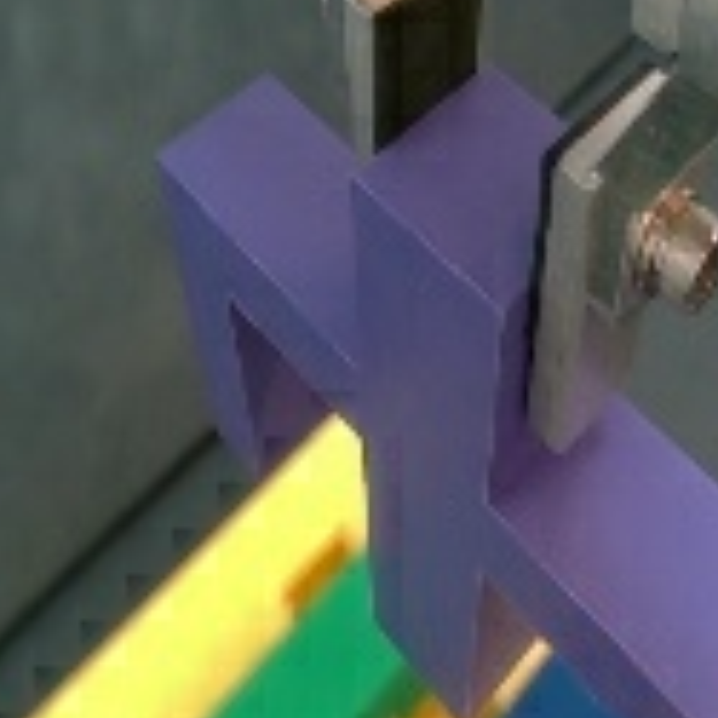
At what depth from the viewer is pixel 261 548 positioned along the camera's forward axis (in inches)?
14.48

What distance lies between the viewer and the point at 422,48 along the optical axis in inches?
5.51

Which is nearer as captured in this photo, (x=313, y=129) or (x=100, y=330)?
(x=313, y=129)

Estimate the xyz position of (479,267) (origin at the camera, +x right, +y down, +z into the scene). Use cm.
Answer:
(1.7, -1.0, 12.8)

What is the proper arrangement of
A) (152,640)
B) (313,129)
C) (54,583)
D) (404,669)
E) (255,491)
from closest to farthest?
(313,129) → (404,669) → (152,640) → (54,583) → (255,491)

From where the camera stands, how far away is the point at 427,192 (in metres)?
0.14

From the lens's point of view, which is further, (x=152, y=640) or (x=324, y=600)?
(x=152, y=640)

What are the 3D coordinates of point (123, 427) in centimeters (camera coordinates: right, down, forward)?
(-11.3, 2.6, 44.4)

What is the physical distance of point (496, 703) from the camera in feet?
1.07

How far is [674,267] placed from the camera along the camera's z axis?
109 mm

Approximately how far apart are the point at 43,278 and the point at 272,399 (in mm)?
243

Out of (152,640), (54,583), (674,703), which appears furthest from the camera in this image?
(54,583)

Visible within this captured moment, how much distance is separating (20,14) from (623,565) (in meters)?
0.38

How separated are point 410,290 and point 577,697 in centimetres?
19.1

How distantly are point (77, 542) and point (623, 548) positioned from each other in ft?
1.11

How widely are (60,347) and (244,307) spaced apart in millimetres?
266

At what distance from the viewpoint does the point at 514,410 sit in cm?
13.7

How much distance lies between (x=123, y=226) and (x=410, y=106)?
1.089 feet

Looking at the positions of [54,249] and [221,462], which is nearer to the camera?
[54,249]

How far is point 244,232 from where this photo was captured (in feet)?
0.61

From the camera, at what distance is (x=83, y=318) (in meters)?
0.44

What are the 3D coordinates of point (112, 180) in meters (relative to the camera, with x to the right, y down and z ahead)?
(-0.117, -0.063, 0.451)

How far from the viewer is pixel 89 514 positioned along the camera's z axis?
433mm
